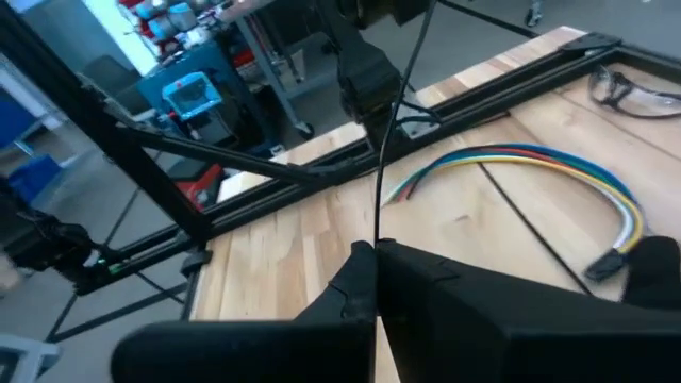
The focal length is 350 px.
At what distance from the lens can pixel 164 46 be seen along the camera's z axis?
2189 mm

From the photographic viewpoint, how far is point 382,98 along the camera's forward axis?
0.484 meters

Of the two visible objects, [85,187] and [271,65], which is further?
[85,187]

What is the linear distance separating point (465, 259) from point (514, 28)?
2.759 meters

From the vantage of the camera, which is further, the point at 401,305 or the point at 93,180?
the point at 93,180

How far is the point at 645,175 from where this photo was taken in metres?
0.365

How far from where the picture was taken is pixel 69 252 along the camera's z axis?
597 mm

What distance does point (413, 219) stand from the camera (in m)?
0.452

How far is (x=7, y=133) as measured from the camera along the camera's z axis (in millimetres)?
3211

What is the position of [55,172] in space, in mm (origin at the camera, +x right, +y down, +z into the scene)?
(-2969, -217, 3533)

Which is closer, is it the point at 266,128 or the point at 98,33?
the point at 266,128

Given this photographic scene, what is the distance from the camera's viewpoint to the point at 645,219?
32.8 centimetres

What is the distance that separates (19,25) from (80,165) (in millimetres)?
4219

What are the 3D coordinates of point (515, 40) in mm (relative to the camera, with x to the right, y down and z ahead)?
(1208, -1063, 2373)

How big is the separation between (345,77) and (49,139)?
15.378 feet

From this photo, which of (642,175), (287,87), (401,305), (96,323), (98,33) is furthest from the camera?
(98,33)

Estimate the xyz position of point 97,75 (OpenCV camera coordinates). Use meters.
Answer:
(-1.760, -0.855, 2.452)

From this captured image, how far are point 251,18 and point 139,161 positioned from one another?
219.5 centimetres

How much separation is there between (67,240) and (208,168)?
162.9 cm

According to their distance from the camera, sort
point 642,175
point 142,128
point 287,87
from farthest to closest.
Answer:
point 287,87
point 142,128
point 642,175

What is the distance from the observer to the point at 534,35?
2.350 meters

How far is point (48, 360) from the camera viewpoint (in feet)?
3.905

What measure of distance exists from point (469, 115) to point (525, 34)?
2381 millimetres
